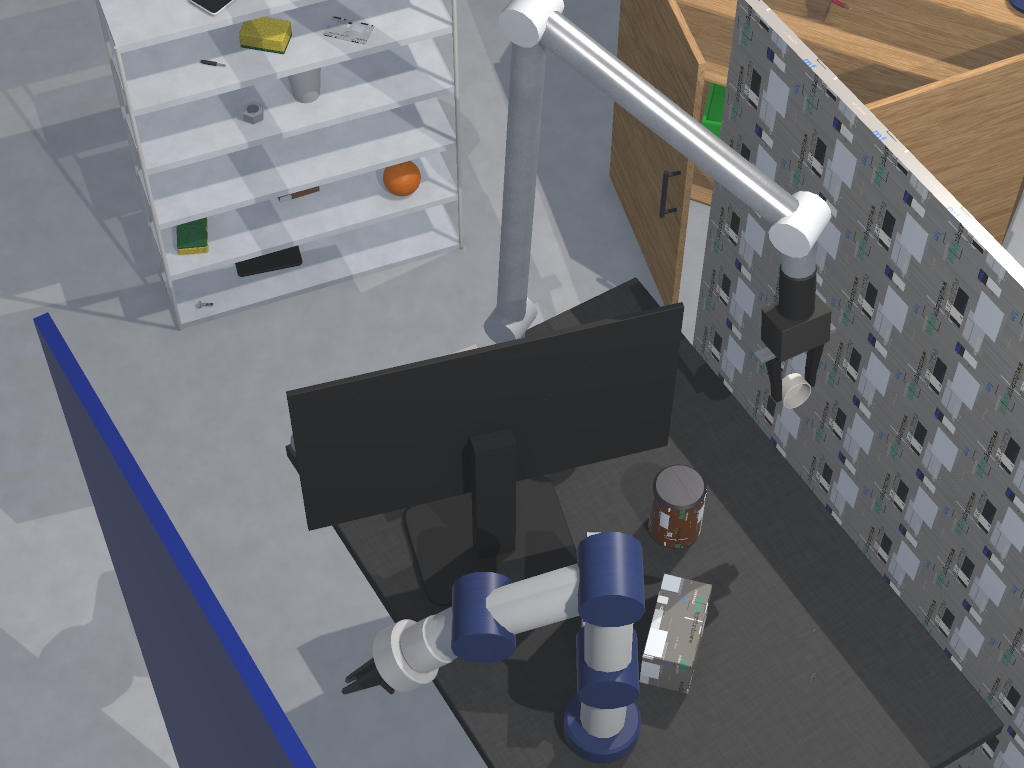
- How far back from the lens is the monitor at [486, 441], in meters?
- 2.49 m.
- Identify the one closer to the camera: the cap at [794, 390] or the spot at [4, 578].
- The cap at [794, 390].
- how much further is the spot at [487, 172] than the box at [675, 633] from the cam
(Unit: meters)
- 1.80 m.
- What distance is the can at [677, 506] from the camera at, in meters?
- 2.64 m.
